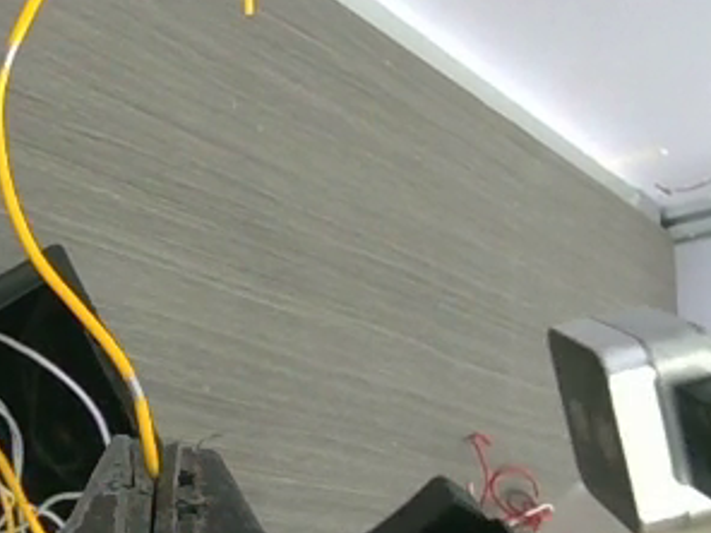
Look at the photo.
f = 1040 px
Question: Is the point at (126,159) set back farther from the camera than the point at (673,3)?
Answer: No.

Question: How far does the camera sit from the point at (311,207)?
Answer: The camera sees the point at (311,207) at a depth of 599 mm.

Question: In the actual world, the point at (563,135) is how far from the point at (433,154)?
Answer: The point at (433,154) lies at a distance from the point at (563,135) of about 214 mm.

Question: Depth reading at the point at (272,505)?
Answer: Measured from the camera, the point at (272,505) is 525 mm away.

Question: depth from camera for the point at (433,154)
Answer: The distance between the lens and the point at (433,154) is 719 mm.

Question: What is the direct line distance between the point at (311,207) and the point at (159,234)?
Answer: The Euclidean distance from the point at (311,207) to the point at (159,234) measures 122 mm.

Question: Please tell me the depth of the point at (563,135) as seen from the camera.
Answer: The point at (563,135) appears at a camera distance of 895 mm.

